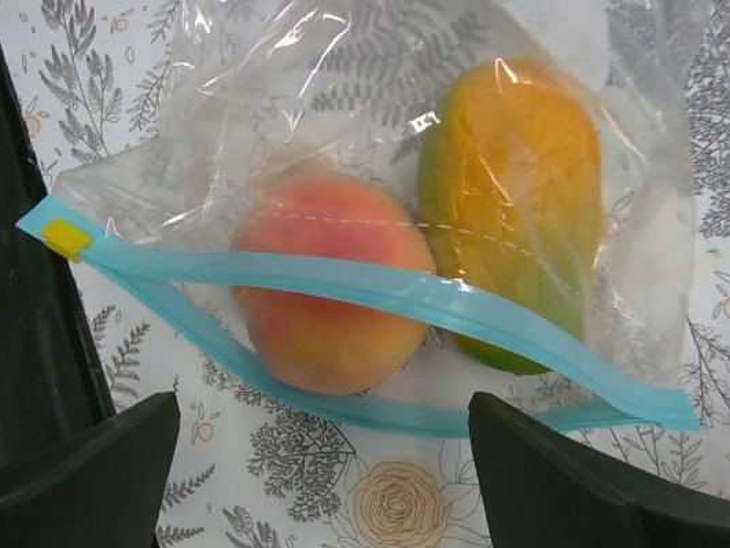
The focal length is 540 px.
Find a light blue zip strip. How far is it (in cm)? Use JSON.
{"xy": [453, 305], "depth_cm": 15.0}
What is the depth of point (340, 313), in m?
0.178
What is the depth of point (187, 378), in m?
0.245
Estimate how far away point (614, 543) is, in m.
0.074
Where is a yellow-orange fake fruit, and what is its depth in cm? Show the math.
Location: (511, 154)
Endpoints: (418, 172), (601, 209)
Apparent span = √((601 - 418)² + (209 - 172)²) = 187 px
Actual span ≈ 6.6 cm
Distance = focal length · actual span / apparent span = 540 · 6.6 / 187 = 19.1 cm
